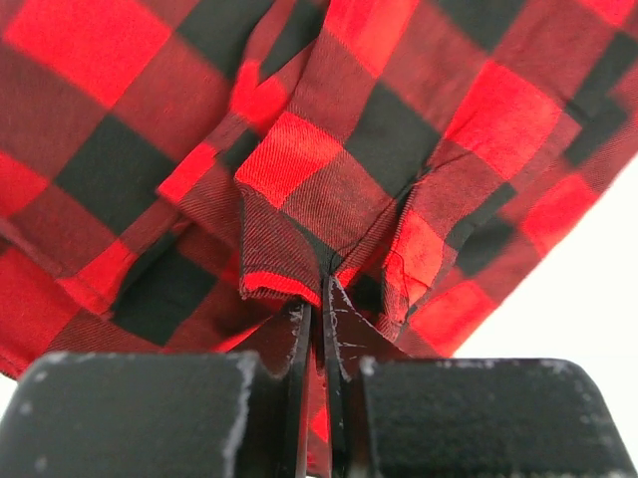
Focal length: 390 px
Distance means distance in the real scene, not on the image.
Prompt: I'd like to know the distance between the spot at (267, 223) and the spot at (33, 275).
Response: 3.8 inches

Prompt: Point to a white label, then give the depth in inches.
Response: Can't see any white label

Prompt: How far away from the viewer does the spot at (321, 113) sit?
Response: 6.0 inches

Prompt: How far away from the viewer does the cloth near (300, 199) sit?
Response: 5.9 inches

